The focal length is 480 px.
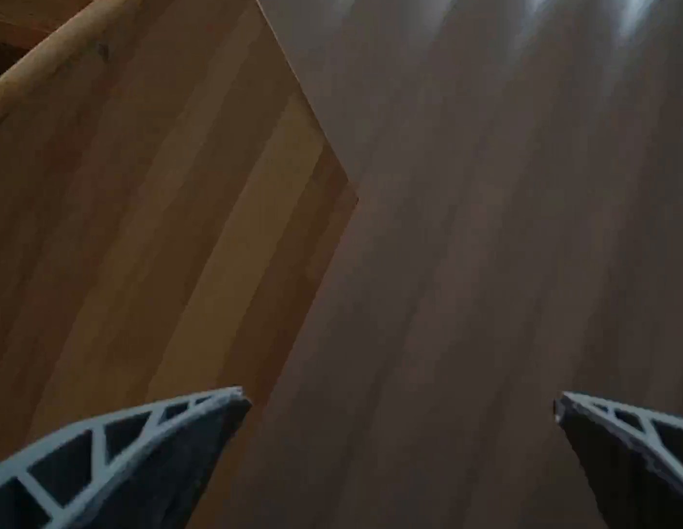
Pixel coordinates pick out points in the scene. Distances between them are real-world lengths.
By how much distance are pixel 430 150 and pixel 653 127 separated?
1.652ft

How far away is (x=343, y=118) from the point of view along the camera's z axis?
3.693 feet

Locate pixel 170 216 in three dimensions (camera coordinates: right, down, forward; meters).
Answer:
(-0.079, -0.022, 0.222)

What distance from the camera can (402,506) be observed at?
0.849m

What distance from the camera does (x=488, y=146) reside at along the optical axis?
101.8 centimetres

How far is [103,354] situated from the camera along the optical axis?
0.213 meters

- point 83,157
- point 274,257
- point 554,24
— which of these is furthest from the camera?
point 554,24

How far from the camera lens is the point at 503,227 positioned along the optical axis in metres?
0.952

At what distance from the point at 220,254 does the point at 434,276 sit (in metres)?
0.734

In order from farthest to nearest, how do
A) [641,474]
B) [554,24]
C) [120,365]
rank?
[554,24]
[120,365]
[641,474]

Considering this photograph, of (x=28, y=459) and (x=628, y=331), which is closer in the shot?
(x=28, y=459)

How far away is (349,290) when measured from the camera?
3.248 ft

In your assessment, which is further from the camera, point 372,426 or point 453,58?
point 453,58

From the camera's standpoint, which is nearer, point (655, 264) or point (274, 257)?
point (274, 257)

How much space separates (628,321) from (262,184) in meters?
0.835

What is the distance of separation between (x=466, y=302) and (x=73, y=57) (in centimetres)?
86.0

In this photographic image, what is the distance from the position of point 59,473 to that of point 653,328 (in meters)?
0.997

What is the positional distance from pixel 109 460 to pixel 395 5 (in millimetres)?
1332

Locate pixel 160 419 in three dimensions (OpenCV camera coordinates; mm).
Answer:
(-33, 28, 87)

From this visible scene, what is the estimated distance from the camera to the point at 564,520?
0.769 metres

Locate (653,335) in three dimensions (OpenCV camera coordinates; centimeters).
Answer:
(59.7, 13.9, 82.3)

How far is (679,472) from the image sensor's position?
6.1 centimetres

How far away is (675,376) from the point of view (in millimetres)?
789
